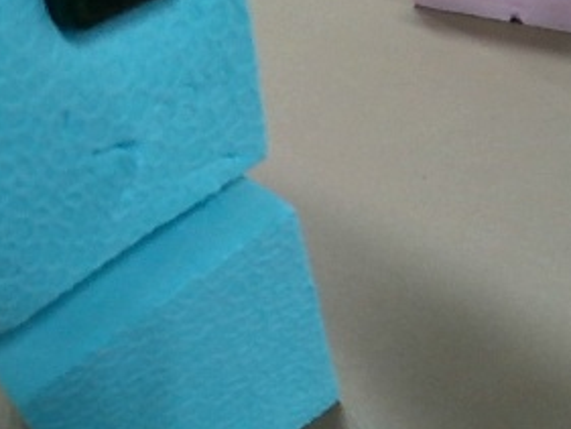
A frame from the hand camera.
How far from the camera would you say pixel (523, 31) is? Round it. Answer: 29 centimeters
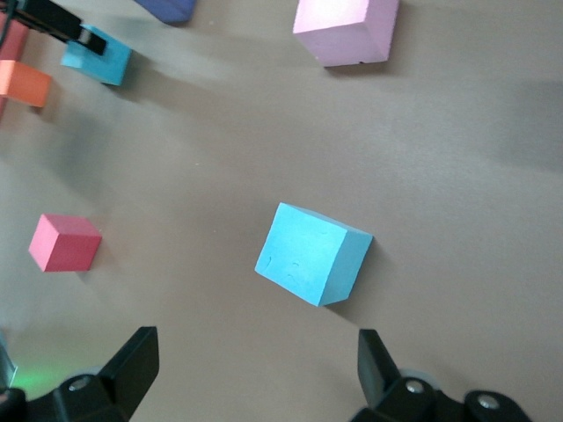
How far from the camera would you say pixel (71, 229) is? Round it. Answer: 48 centimeters
